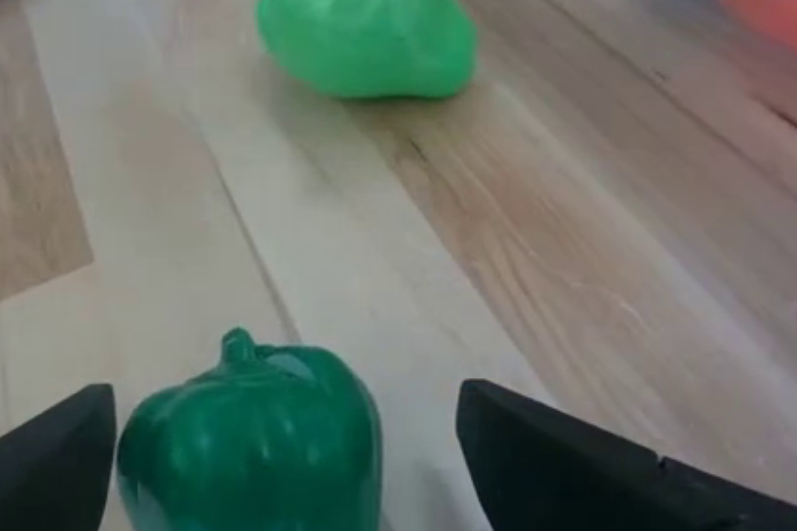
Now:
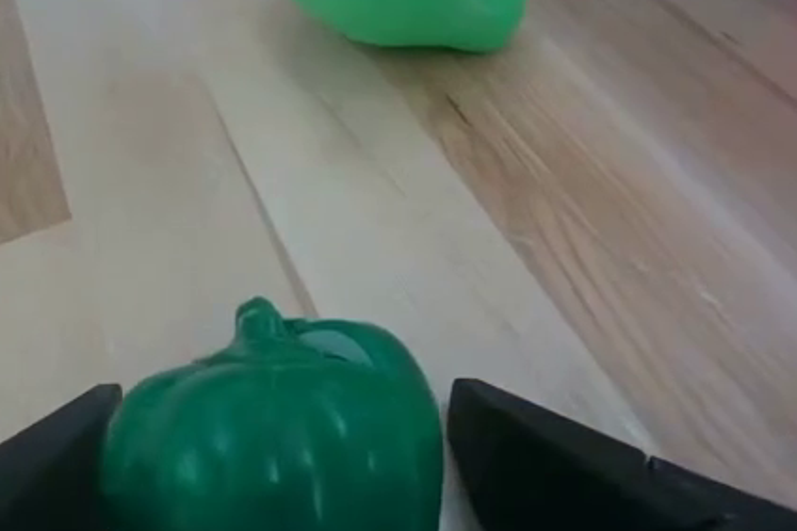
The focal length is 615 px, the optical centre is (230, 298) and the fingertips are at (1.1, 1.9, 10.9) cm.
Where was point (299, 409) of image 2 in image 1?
[260, 415]
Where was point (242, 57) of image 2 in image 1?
[234, 113]
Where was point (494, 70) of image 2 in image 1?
[452, 114]
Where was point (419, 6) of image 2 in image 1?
[378, 64]
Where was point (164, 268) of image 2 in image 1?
[170, 300]
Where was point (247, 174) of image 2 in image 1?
[240, 216]
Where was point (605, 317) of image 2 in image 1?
[540, 327]
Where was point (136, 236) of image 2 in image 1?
[147, 274]
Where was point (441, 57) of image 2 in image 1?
[407, 105]
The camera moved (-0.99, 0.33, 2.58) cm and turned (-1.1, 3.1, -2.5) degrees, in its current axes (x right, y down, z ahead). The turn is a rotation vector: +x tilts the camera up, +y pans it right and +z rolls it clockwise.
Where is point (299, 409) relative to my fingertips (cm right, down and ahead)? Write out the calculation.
Same point in image 1: (260, 415)
Lens distortion: small
Corrected for the turn = (260, 415) rotated by (1.1, -3.1, 2.5) degrees = (222, 403)
Disparity in x = 222 - 299 = -77 px
Pixels from centre = 222 - 230 = -8 px
Depth = (focal length * move right - pixels from centre * move ahead) / disparity = (615 * (-0.99) - (-8) * 2.58) / (-77) = (-608.85 - (-20.64)) / (-77) = -588.21 / (-77) = 7.6 cm
Right of the camera = (x - centre x) * depth / focal length = (299 - 230) * 7.6 / 615 = 0.9 cm
Down from the camera = (y - centre y) * depth / focal length = (409 - 298) * 7.6 / 615 = 1.4 cm
Offset = (right, down, depth) - fingertips = (0.9, 1.4, 7.6) - (1.1, 1.9, 10.9) = (-0.2, -0.5, -3.3) cm
Between the fingers? maybe
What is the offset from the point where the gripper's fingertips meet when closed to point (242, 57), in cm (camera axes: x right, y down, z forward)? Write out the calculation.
Same point in image 1: (234, 113)
Lens distortion: small
Corrected for the turn = (234, 113) rotated by (1.1, -3.1, 2.5) degrees = (209, 100)
Disparity in y = 100 - 57 = 43 px
Pixels from centre = 100 - 298 = -198 px
Depth = (focal length * move down - pixels from centre * move ahead) / disparity = (615 * 0.33 - (-198) * 2.58) / 43 = (202.95 - (-510.84)) / 43 = 713.79 / 43 = 16.6 cm
Right of the camera = (x - centre x) * depth / focal length = (242 - 230) * 16.6 / 615 = 0.3 cm
Down from the camera = (y - centre y) * depth / focal length = (57 - 298) * 16.6 / 615 = -6.5 cm
Offset = (right, down, depth) - fingertips = (0.3, -6.5, 16.6) - (1.1, 1.9, 10.9) = (-0.8, -8.4, 5.7) cm
Between the fingers? no
